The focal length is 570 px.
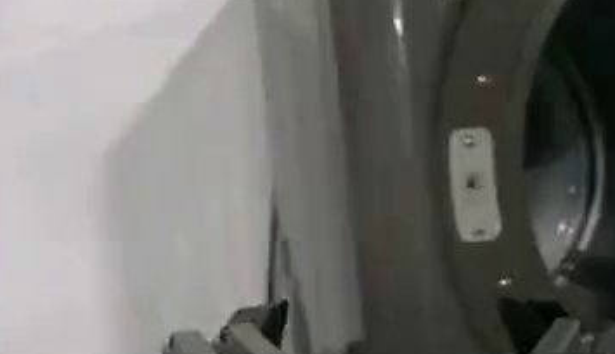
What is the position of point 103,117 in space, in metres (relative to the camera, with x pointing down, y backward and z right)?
(-0.099, -0.990, -0.334)

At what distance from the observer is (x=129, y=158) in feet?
3.30

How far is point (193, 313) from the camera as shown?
105.0 centimetres

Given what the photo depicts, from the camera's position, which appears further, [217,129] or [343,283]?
[217,129]

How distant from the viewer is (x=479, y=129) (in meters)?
0.40

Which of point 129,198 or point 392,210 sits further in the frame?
point 129,198

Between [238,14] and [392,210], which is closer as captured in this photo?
[392,210]

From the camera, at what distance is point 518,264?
40.9 cm

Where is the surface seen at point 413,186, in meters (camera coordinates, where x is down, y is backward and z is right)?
(0.007, -0.393, 0.074)

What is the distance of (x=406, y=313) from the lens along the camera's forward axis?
0.40 meters

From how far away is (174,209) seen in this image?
40.73 inches

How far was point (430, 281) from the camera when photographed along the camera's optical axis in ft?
1.30

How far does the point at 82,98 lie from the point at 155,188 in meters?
0.19

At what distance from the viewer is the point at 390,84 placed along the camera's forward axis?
1.284ft

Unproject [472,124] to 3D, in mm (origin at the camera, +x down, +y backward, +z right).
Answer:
(-38, -399, 118)

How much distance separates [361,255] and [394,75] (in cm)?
12.8

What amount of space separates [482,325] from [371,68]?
0.20 metres

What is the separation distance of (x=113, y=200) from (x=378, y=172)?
2.332ft

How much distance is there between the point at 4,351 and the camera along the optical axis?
0.96 m

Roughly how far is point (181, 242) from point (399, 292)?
0.70 metres

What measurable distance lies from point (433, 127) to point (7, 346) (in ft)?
2.80
